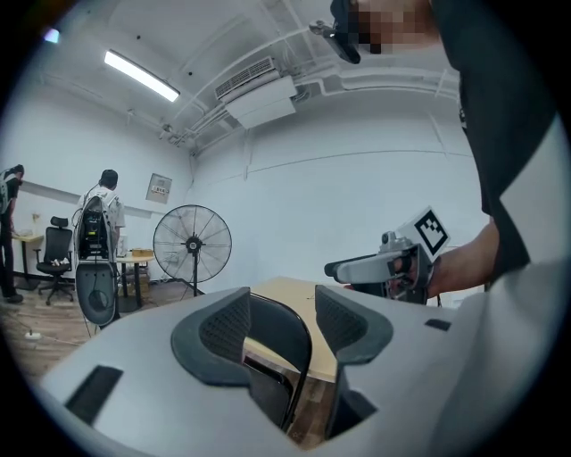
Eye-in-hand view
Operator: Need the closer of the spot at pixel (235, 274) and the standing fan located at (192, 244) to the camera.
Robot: standing fan located at (192, 244)
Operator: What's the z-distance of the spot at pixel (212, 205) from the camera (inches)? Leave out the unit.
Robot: 91.3
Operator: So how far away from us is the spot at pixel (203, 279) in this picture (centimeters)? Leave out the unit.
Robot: 126.8
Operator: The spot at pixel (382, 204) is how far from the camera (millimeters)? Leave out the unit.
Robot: 1176
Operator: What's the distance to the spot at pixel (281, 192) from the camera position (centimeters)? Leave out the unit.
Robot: 170.4
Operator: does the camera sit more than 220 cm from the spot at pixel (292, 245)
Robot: No
